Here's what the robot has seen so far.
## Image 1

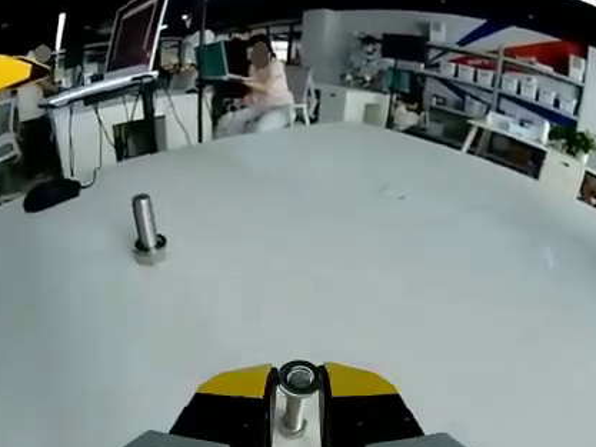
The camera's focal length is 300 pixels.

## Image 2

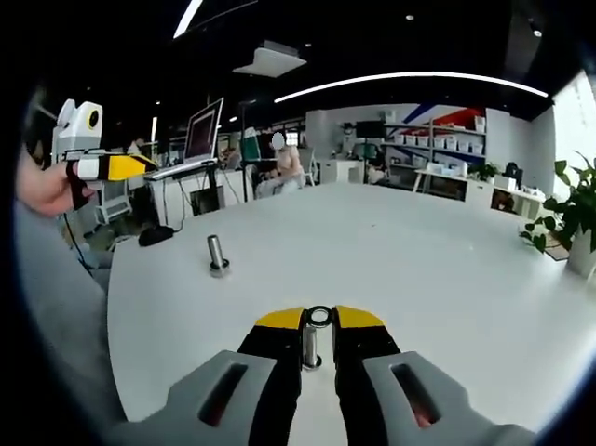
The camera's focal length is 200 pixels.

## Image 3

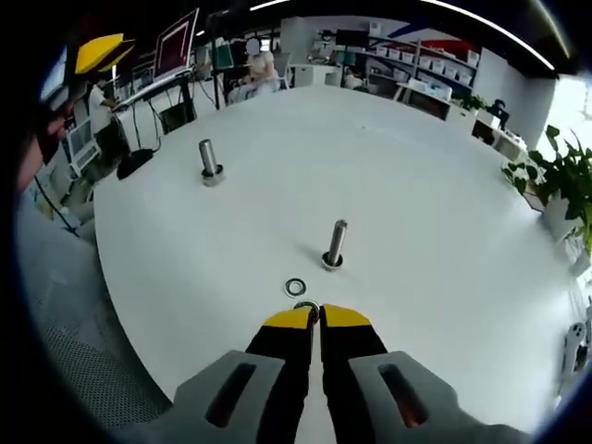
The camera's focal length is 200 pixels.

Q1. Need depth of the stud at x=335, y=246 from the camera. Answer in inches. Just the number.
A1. 6.4

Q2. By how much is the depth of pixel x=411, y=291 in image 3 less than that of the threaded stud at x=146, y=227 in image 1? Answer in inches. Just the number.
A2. 3.5

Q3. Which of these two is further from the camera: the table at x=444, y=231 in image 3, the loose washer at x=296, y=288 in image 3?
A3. table

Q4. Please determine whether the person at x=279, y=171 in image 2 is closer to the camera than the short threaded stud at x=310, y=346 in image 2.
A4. No.

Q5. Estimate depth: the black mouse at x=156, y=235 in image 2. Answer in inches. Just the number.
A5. 15.4

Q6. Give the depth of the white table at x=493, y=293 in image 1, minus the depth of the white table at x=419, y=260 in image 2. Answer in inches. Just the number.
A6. -2.8

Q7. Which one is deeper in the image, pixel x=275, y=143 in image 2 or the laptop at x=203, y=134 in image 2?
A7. pixel x=275, y=143 in image 2

